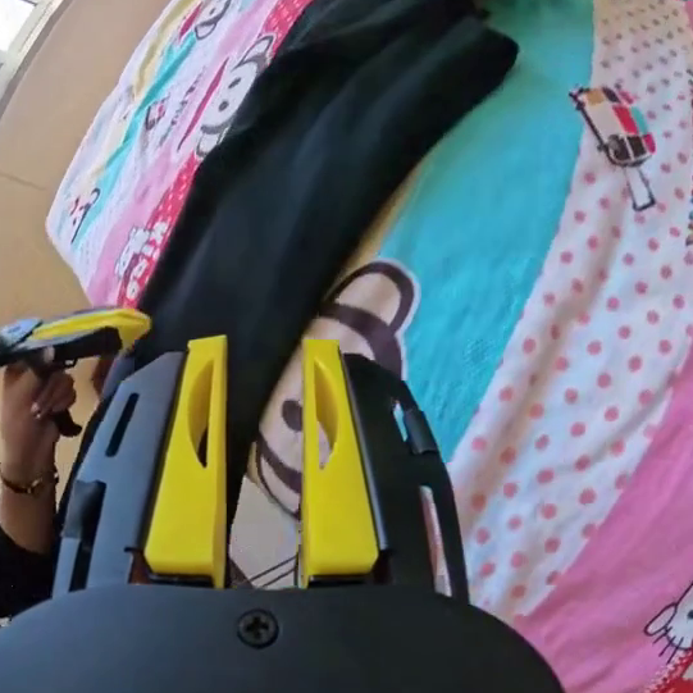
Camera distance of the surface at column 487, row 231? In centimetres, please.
28.6

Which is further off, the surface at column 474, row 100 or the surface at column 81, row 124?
surface at column 81, row 124

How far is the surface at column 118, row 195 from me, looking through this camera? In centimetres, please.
62.1

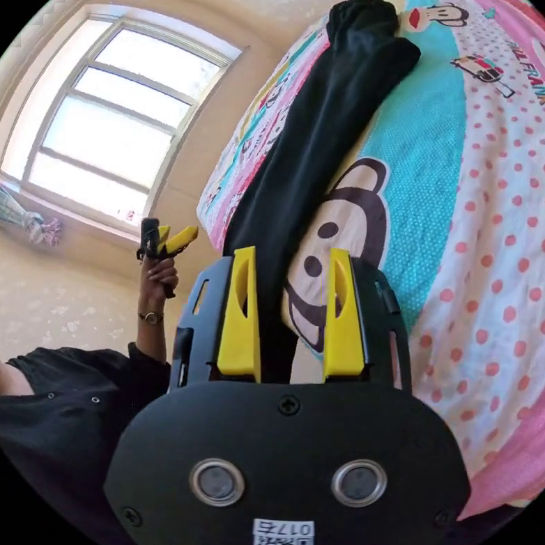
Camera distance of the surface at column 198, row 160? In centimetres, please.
148.4

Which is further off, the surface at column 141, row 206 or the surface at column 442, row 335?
surface at column 141, row 206

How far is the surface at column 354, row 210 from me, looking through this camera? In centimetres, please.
19.0

